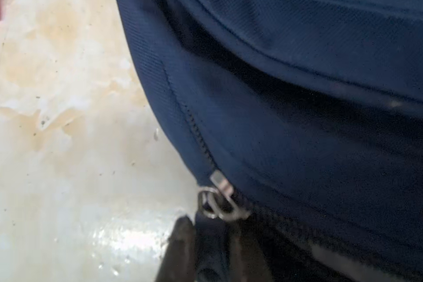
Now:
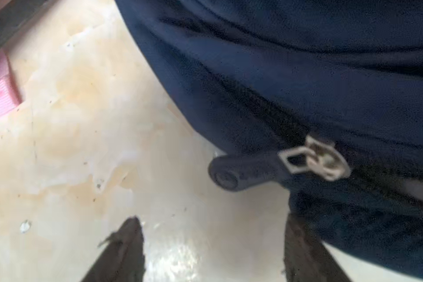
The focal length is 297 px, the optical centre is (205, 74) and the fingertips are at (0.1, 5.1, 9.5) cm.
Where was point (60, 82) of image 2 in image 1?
[39, 14]
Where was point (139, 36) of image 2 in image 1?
out of view
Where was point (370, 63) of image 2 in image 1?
[321, 89]
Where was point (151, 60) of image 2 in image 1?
[124, 22]
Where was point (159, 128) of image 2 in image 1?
[114, 88]
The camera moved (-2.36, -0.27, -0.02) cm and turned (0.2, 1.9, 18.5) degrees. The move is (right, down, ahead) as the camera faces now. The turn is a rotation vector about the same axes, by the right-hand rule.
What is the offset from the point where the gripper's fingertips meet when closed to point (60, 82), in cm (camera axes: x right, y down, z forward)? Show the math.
Match in image 1: (39, 14)
Lens distortion: small
Without the rotation = (39, 14) rotated by (-0.2, -1.9, -18.5) degrees = (15, 72)
Shift in x = 15 - 60 = -45 px
Pixels from centre = 15 - 205 = -190 px
Depth = (focal length · move right - pixels from centre · move ahead) / shift = (297 · (-2.36) - (-190) · (-0.02)) / (-45) = (-700.92 - 3.8) / (-45) = -704.72 / (-45) = 15.7 cm
Right of the camera = (x - centre x) · depth / focal length = (60 - 205) · 15.7 / 297 = -7.7 cm
Down from the camera = (y - centre y) · depth / focal length = (82 - 74) · 15.7 / 297 = 0.4 cm
From the fingertips = (right, down, depth) - fingertips = (-7.7, 0.4, 15.7) - (0.1, 5.1, 9.5) = (-7.8, -4.7, 6.2) cm
If I closed now, would that point be between the fingertips? no
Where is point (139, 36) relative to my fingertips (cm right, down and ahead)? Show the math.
Match in image 1: out of view, so can't triangulate
Estimated depth ≈ 13.8 cm
Right of the camera = (x - centre x) · depth / focal length = (139 - 205) · 13.8 / 297 = -3.1 cm
Down from the camera = (y - centre y) · depth / focal length = (36 - 74) · 13.8 / 297 = -1.8 cm
From the fingertips = (right, down, depth) - fingertips = (-3.1, -1.8, 13.8) - (0.1, 5.1, 9.5) = (-3.2, -6.9, 4.3) cm
If I closed now, would that point be between the fingertips? no
